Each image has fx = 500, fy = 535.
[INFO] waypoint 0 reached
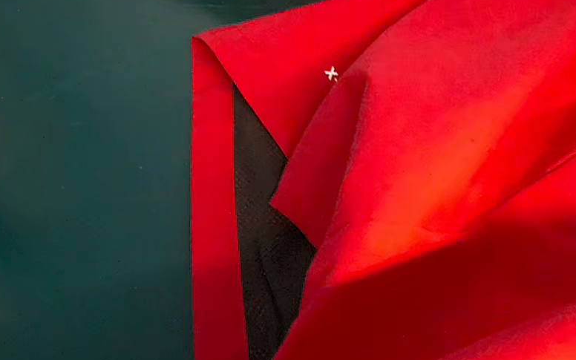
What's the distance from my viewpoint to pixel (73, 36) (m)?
Seen from the camera, pixel (73, 36) lies at a depth of 0.333m.

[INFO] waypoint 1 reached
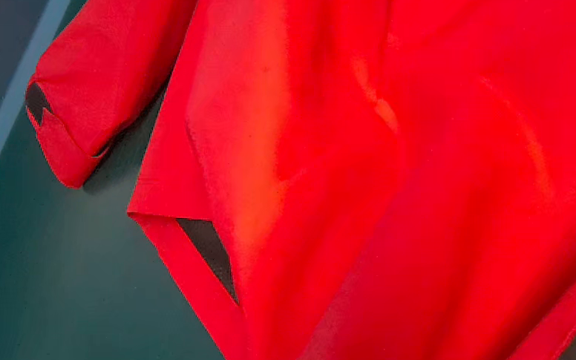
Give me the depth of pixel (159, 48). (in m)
Along the camera's viewing axis, pixel (159, 48) is 0.371m out.

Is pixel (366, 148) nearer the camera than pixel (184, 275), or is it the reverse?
Out of pixel (366, 148) and pixel (184, 275), closest to the camera is pixel (366, 148).

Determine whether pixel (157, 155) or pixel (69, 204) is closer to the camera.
Looking at pixel (157, 155) and pixel (69, 204), the camera sits closer to pixel (157, 155).

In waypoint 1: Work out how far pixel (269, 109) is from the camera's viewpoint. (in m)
The z-distance from the camera to pixel (269, 109) is 0.252m.

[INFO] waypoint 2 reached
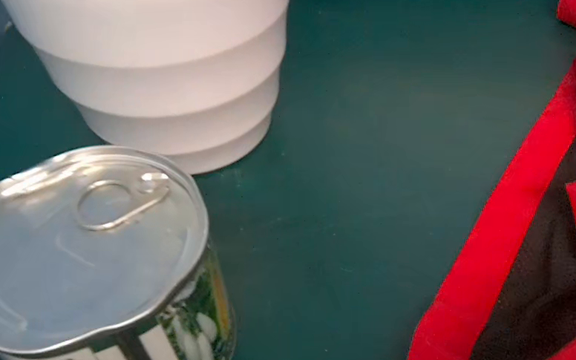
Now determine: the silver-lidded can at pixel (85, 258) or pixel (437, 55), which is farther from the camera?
Looking at the silver-lidded can at pixel (85, 258) and pixel (437, 55), the one further back is pixel (437, 55).

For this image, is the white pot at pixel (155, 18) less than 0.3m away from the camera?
Yes.

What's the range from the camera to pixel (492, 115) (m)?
Looking through the camera, pixel (492, 115) is about 0.281m away.

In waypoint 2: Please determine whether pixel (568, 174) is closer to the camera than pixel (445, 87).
Yes.

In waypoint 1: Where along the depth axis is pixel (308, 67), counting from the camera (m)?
The camera's distance to pixel (308, 67) comes out to 0.263m.

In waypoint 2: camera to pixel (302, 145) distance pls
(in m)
The z-distance from the camera to pixel (302, 145) is 0.271m.

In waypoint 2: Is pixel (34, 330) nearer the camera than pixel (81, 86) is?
Yes.

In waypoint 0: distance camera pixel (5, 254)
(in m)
Along the camera's viewing axis, pixel (5, 254) is 0.259m out.

